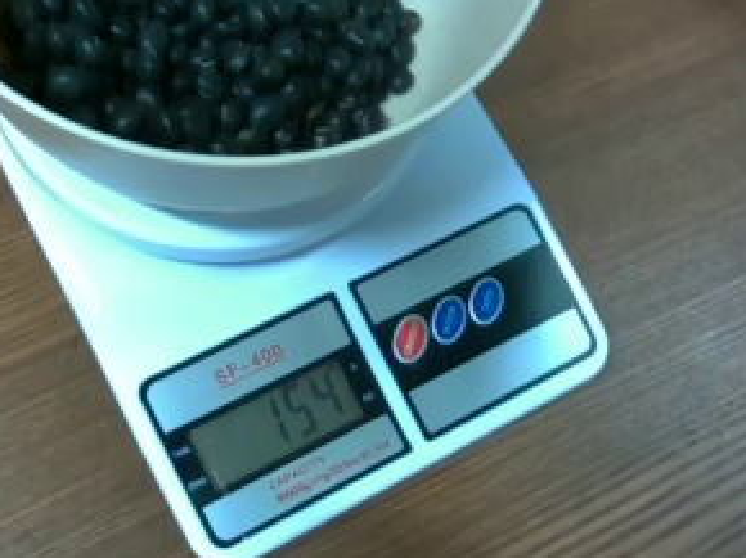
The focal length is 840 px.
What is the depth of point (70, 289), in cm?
25.2
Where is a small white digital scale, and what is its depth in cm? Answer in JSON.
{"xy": [312, 369], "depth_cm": 25.7}
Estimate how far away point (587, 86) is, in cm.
31.4
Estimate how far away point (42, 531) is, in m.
0.257
